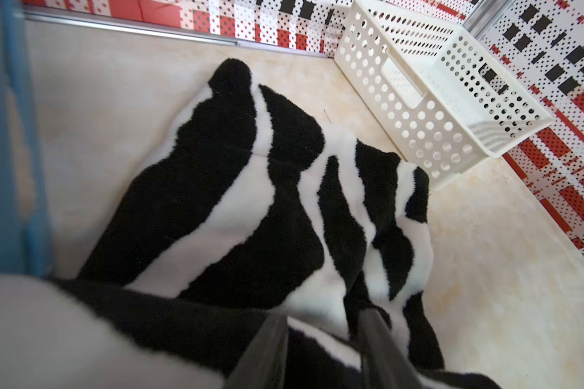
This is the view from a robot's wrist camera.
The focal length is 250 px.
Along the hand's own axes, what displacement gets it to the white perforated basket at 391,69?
8.7 centimeters right; 7.0 centimeters up; 26.2 centimeters forward

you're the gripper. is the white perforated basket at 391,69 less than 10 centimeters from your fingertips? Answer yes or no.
no

